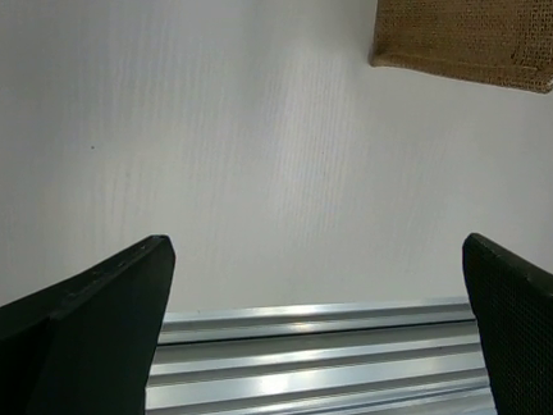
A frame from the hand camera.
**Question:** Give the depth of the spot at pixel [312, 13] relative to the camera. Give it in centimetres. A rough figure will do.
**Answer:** Depth: 32 centimetres.

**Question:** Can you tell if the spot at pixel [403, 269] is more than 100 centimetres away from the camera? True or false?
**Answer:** False.

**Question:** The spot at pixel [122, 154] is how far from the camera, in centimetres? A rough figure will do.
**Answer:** The camera is 32 centimetres from the spot at pixel [122, 154].

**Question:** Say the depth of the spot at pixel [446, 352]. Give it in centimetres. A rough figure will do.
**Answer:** Estimated at 46 centimetres.

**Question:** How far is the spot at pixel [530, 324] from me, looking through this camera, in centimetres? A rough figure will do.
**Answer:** 10 centimetres from the camera.

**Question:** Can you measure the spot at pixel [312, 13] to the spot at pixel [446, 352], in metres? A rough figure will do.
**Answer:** Around 0.33 metres, point to point.

